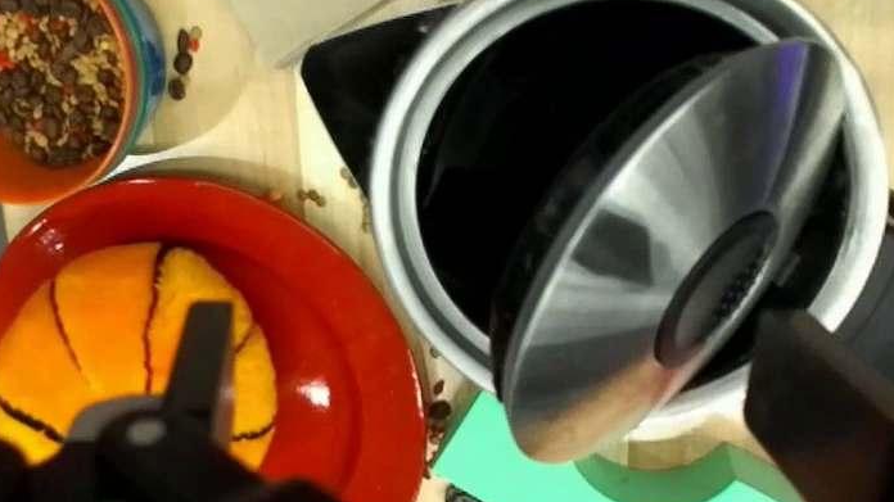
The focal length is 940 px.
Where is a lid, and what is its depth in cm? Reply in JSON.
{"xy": [655, 240], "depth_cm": 17.1}
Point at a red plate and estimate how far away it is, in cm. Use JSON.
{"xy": [347, 443], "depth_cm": 49.9}
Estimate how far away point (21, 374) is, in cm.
42.9
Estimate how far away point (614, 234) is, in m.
0.17
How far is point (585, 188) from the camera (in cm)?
16.5
